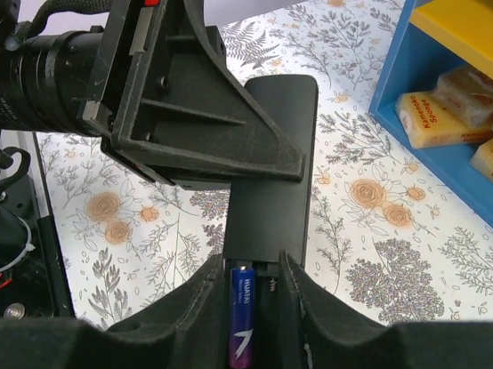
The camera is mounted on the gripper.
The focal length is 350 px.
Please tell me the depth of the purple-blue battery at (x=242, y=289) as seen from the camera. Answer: 5.9 in
